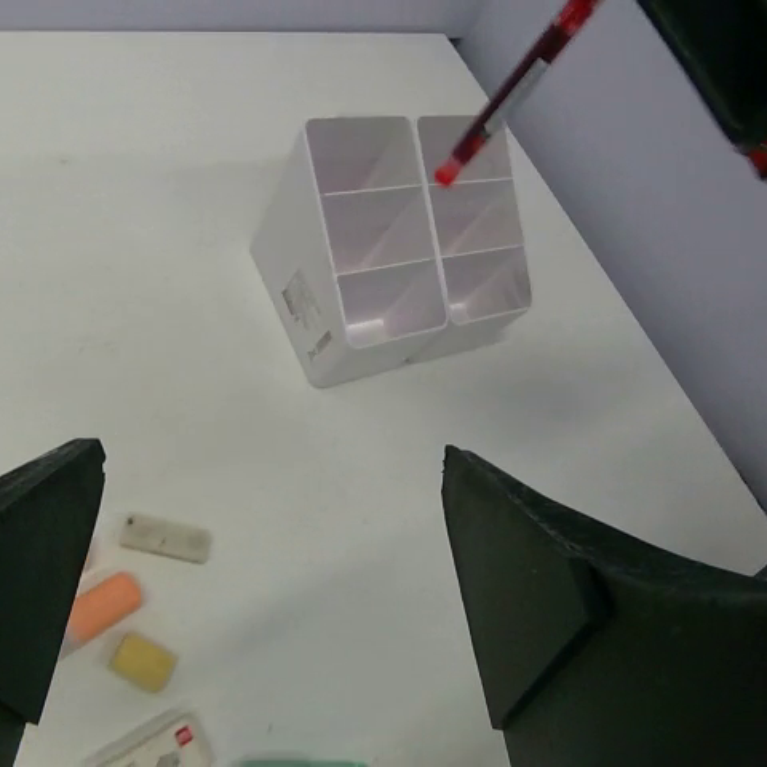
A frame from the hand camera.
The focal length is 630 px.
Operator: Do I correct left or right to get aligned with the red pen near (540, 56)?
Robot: right
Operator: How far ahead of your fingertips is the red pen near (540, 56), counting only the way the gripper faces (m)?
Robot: 0.151 metres
